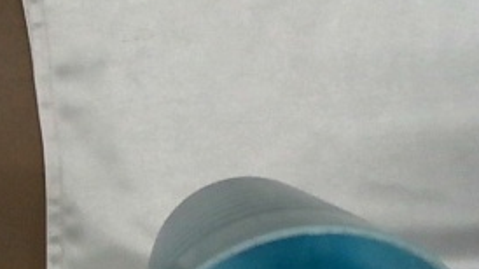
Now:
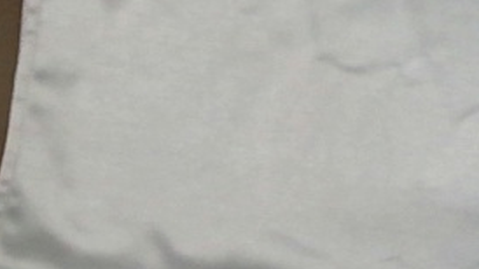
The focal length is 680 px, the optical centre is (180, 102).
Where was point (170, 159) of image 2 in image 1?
[234, 130]
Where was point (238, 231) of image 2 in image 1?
[332, 192]
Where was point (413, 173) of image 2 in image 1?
out of view
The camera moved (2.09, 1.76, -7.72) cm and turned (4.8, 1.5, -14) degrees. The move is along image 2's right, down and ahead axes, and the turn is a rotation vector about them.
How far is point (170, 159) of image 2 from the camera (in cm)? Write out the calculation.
Same point in image 1: (234, 130)
Lens distortion: small
Corrected for the turn = (234, 130) rotated by (-4.8, -1.5, 14) degrees = (201, 197)
Parallax in y = 197 - 159 = 38 px
Pixels from centre = 197 - 102 = 95 px
Depth = (focal length × move down - pixels from centre × move ahead) / parallax = (680 × 1.76 - 95 × (-7.72)) / 38 = (1196.8 - (-733.4)) / 38 = 1930.2 / 38 = 50.8 cm
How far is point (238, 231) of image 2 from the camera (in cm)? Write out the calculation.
Same point in image 1: (332, 192)
Lens distortion: small
Corrected for the turn = (332, 192) rotated by (-4.8, -1.5, 14) degrees = (282, 282)
Parallax in y = 282 - 231 = 51 px
Pixels from centre = 282 - 102 = 180 px
Depth = (focal length × move down - pixels from centre × move ahead) / parallax = (680 × 1.76 - 180 × (-7.72)) / 51 = (1196.8 - (-1389.6)) / 51 = 2586.4 / 51 = 50.7 cm
